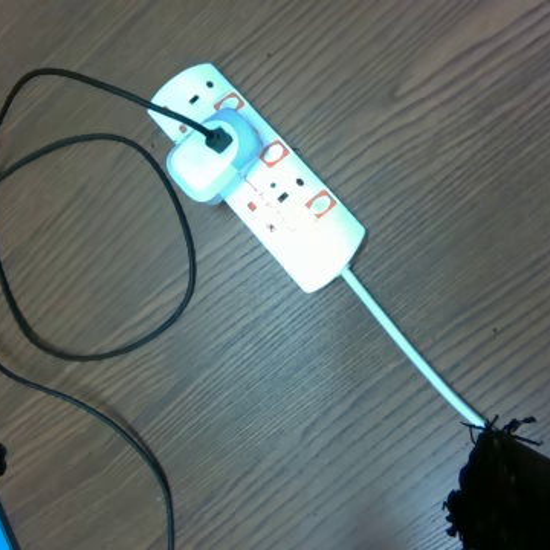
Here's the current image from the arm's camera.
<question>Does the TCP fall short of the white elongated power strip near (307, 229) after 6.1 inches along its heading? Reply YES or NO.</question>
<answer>YES</answer>
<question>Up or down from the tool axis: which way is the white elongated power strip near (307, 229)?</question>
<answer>down</answer>
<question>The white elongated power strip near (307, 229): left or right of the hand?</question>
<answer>right</answer>
